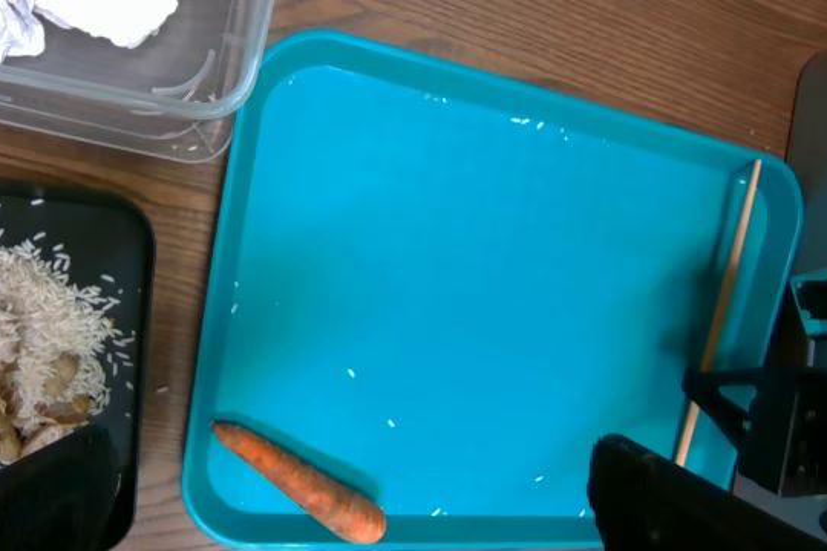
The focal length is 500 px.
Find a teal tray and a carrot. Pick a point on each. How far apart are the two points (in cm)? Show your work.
Teal tray: pixel (478, 224), depth ≈ 31.8 cm
Carrot: pixel (345, 511), depth ≈ 29.8 cm
Difference in the image plane ≈ 19.4 cm
Depth difference = 31.8 − 29.8 = 2.0 cm
Distance = √(difference in the image plane² + depth difference²) = √(19.4² + 2.0²) = 19.5 cm
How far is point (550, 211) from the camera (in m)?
0.330
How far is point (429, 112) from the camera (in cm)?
30.0
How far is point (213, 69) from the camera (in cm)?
26.1
